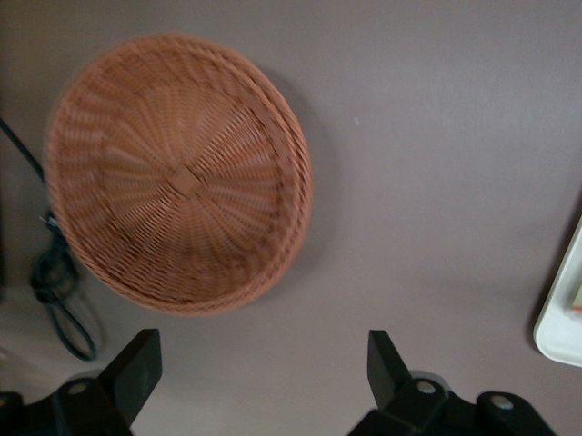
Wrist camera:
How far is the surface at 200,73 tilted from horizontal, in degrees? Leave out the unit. 58
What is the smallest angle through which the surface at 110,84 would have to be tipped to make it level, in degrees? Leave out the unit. 55
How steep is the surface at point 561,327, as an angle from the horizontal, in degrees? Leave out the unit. 1
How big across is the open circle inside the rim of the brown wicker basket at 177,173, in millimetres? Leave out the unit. 273
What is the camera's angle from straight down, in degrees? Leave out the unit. 15
